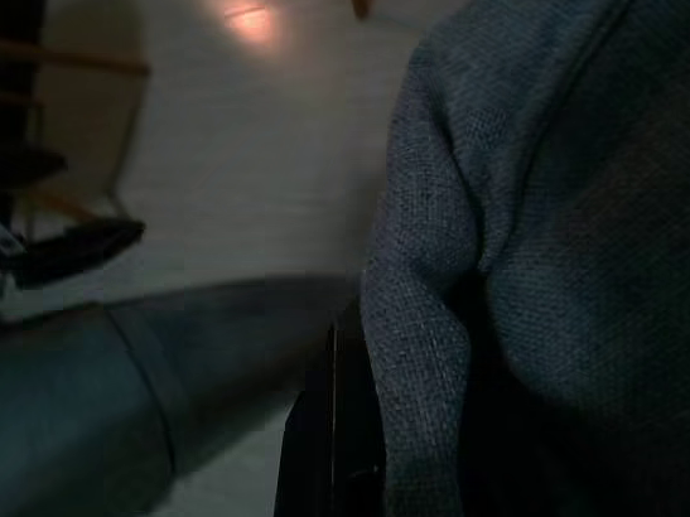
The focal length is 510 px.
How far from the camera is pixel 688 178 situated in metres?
0.066

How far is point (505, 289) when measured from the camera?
80 millimetres

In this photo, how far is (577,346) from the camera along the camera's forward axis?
0.073 meters

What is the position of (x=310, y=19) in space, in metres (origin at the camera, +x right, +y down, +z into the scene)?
(-0.059, -0.413, 0.871)

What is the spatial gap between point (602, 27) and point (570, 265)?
0.108 ft

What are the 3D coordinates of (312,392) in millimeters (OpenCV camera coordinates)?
(-5, 19, 71)

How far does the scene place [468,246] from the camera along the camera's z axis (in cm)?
7.6

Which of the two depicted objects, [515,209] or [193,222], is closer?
[515,209]

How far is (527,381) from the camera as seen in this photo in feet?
0.250

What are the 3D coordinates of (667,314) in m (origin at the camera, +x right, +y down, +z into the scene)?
(0.043, 0.007, 0.068)

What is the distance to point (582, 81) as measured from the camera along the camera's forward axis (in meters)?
0.070

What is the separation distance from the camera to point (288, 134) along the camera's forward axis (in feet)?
2.800

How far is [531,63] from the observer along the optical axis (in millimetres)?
72

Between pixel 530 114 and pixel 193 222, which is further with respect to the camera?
pixel 193 222

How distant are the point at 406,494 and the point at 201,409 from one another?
18.0 cm

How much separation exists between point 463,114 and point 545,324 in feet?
0.111

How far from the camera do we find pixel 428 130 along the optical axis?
0.080 metres

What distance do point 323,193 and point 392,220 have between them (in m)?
0.747

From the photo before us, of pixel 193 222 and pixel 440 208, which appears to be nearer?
pixel 440 208

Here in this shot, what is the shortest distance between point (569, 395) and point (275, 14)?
96.4 cm
